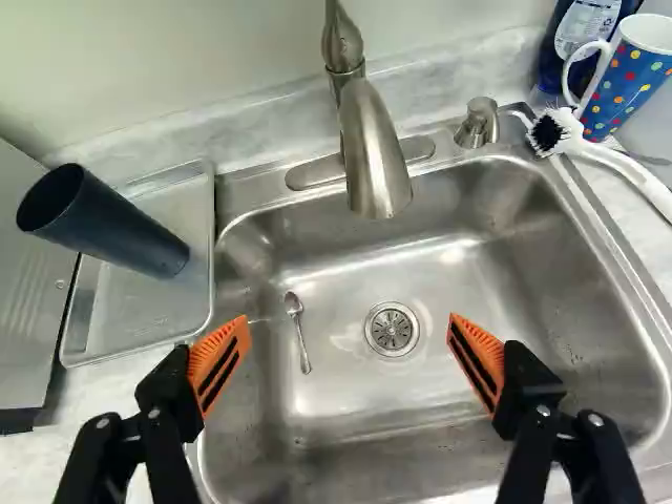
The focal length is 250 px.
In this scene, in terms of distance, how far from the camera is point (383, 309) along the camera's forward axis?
1.785 ft

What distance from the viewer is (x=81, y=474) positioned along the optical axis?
8.0 centimetres

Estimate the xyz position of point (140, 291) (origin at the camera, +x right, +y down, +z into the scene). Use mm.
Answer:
(-321, 45, 388)

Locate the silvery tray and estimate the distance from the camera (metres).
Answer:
(119, 323), 0.369 metres

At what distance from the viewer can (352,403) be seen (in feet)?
1.57

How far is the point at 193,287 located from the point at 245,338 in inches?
9.70

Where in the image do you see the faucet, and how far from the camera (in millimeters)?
(376, 158), 180 millimeters

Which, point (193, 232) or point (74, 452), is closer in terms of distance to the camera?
point (74, 452)

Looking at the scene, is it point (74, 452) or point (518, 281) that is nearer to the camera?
point (74, 452)

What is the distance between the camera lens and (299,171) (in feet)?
1.44

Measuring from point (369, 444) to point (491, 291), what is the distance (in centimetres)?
37.4

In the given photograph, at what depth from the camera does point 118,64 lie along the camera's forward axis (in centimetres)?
33.1

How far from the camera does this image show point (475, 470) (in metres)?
0.31

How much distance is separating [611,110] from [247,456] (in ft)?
2.30

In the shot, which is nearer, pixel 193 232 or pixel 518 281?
pixel 193 232

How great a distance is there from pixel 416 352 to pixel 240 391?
0.33 meters

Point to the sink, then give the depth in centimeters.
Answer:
(357, 253), 56.5 centimeters

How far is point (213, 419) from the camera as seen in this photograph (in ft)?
1.05

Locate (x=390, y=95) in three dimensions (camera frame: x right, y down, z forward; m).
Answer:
(0.074, -0.278, 0.413)

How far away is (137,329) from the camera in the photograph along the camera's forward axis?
0.36 m
